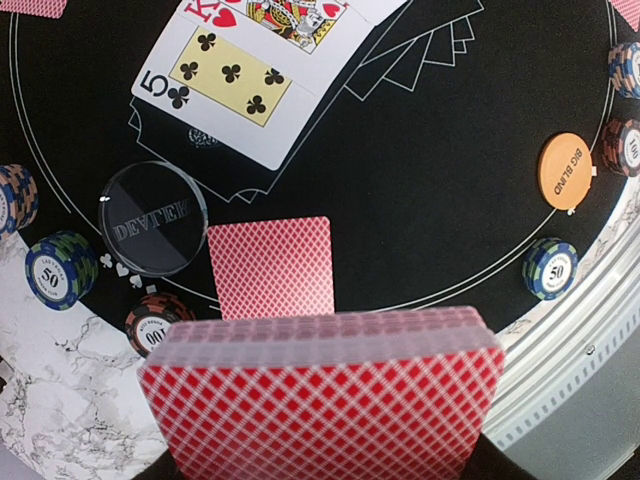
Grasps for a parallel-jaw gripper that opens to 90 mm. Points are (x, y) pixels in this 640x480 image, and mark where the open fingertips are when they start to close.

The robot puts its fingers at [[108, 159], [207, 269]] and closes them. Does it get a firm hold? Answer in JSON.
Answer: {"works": true}

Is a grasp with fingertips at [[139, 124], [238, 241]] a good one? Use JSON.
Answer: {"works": false, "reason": "slips"}

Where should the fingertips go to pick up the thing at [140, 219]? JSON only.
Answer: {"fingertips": [[114, 152], [195, 281]]}

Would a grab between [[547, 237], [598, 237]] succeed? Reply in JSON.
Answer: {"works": false, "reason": "finger_hits_object"}

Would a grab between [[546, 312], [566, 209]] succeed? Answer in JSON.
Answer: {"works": true}

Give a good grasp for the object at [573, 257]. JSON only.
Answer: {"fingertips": [[523, 304], [567, 225]]}

